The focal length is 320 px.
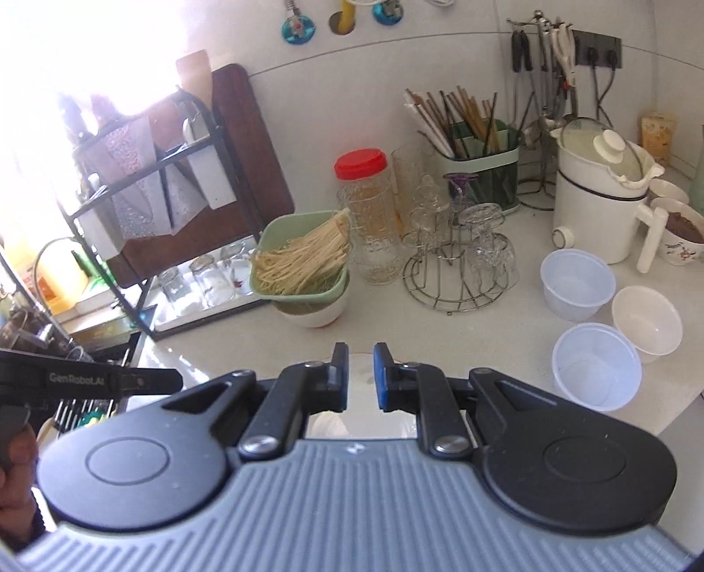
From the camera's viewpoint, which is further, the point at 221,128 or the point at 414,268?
the point at 414,268

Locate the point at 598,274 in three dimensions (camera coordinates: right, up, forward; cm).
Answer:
(36.3, -0.6, 39.1)

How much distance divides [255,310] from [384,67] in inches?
19.35

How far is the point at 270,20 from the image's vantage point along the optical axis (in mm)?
414

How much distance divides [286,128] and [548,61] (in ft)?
1.642

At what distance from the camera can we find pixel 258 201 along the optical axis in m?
0.524

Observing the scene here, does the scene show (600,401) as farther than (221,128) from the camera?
No

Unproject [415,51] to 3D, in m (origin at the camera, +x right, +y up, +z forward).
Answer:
(0.106, 0.397, 0.488)

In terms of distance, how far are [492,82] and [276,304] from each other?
585mm

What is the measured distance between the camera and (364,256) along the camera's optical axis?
0.497m

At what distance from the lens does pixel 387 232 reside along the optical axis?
48.4cm

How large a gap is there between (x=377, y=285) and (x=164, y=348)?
0.410m

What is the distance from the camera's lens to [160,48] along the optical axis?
393mm

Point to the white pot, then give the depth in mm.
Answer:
[599,210], 385 mm

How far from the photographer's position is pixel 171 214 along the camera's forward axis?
443 mm

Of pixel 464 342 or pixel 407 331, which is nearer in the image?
pixel 464 342

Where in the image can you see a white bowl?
(646, 318)

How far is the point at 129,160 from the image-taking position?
0.359 m

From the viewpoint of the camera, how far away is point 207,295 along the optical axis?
584 mm
